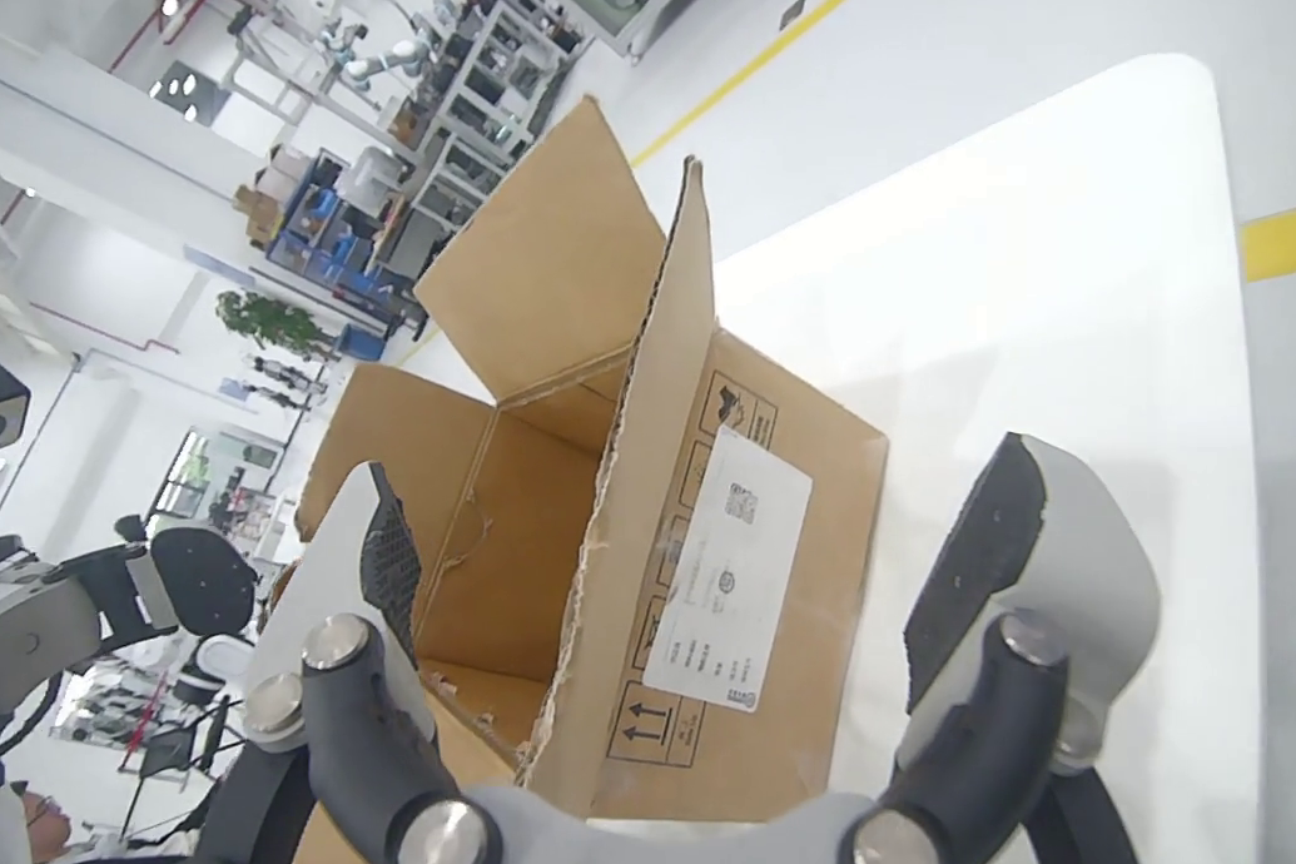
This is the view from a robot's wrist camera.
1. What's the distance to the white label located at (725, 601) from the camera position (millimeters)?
approximately 292 mm
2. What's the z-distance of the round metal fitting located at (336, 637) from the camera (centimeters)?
approximately 7 cm
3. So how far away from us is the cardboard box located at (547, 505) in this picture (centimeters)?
approximately 60 cm
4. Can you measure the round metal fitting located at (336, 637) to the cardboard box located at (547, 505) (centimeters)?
approximately 53 cm
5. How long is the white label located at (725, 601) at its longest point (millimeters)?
approximately 126 mm
